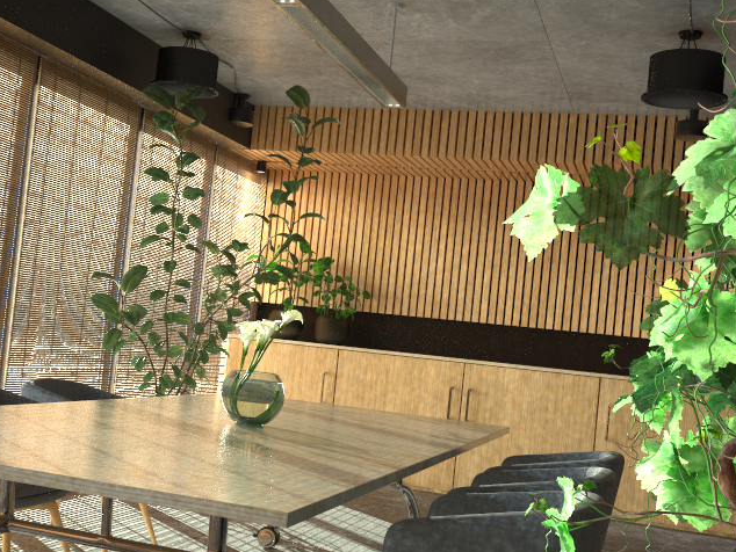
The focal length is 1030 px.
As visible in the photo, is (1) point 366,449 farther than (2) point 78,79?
No

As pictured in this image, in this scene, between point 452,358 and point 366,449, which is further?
point 452,358

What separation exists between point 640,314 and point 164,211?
4.64 m

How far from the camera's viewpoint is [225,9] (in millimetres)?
6963

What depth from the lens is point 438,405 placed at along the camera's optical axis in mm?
9699

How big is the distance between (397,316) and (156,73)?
416 centimetres

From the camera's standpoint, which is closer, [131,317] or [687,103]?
[687,103]

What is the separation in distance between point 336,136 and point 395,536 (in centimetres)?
680

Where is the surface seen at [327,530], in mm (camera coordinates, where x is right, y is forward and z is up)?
(-283, 7213, -1792)

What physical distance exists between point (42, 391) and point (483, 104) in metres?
4.90

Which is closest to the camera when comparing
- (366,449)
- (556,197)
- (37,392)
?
(556,197)

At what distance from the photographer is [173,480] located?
283cm

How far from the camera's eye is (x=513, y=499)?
3.70 meters

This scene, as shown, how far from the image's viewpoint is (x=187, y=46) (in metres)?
7.37

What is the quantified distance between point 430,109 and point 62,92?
11.6 ft

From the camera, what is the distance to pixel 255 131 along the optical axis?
32.4ft

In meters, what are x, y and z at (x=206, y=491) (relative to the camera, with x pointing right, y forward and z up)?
(-0.43, 2.72, -0.57)

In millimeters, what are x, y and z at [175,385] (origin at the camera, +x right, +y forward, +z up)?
(-1641, 8695, -937)

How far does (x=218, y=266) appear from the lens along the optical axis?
868cm

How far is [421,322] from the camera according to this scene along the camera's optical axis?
1063 cm

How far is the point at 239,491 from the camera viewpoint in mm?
2778

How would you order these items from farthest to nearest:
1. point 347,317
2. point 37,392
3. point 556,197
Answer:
point 347,317 → point 37,392 → point 556,197

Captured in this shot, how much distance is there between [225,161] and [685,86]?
4.85m
